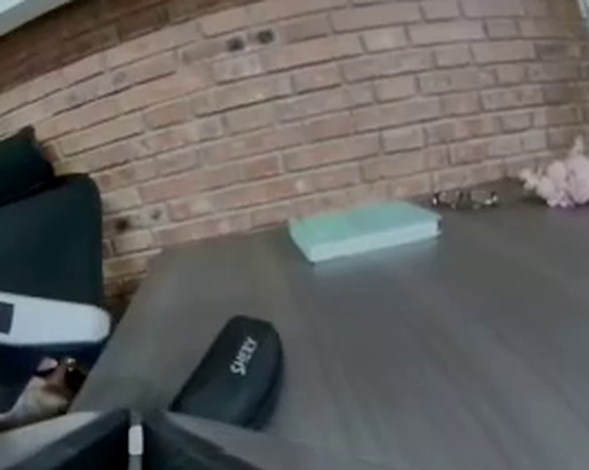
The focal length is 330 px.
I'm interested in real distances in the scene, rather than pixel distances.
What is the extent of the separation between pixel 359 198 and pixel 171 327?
59.2 centimetres

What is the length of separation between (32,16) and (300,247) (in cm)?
82.2

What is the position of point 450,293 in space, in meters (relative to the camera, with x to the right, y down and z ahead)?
(0.207, 0.073, 0.463)

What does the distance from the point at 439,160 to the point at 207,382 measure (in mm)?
841

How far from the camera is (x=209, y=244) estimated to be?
790 millimetres

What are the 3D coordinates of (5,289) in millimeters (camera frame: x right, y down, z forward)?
(-675, 135, 589)

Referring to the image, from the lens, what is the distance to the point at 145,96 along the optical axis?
28.09 inches

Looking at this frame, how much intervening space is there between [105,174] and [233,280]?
458 millimetres

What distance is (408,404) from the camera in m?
0.29

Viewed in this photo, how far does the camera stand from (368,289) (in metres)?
0.50

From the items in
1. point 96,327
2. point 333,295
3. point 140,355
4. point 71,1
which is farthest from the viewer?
point 71,1

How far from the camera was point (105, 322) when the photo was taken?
194mm

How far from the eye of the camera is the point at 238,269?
2.052ft

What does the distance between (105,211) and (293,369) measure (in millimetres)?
661

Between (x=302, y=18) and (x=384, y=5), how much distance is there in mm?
209

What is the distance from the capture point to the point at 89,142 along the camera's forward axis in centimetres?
70.8

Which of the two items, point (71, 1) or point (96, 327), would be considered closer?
point (96, 327)

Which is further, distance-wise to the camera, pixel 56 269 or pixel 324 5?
pixel 324 5

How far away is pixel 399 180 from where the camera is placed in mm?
895

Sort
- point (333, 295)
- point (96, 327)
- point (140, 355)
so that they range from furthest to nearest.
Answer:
point (333, 295), point (140, 355), point (96, 327)

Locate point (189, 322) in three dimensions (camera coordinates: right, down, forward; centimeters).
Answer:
(-14.4, 12.7, 45.7)

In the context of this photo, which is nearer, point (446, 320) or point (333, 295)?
point (446, 320)

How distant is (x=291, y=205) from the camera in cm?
85.5
